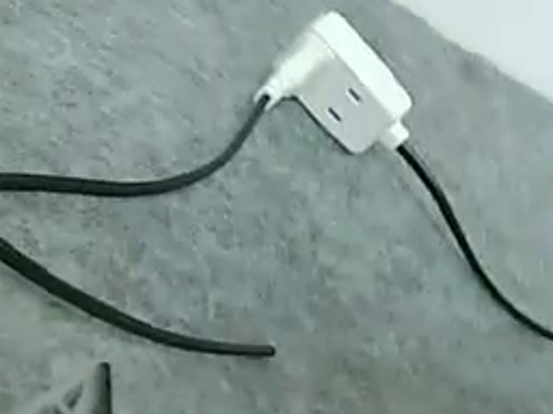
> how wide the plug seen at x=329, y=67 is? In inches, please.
1.4in
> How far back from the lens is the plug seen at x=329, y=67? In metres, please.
0.365m
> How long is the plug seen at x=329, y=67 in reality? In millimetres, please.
50mm
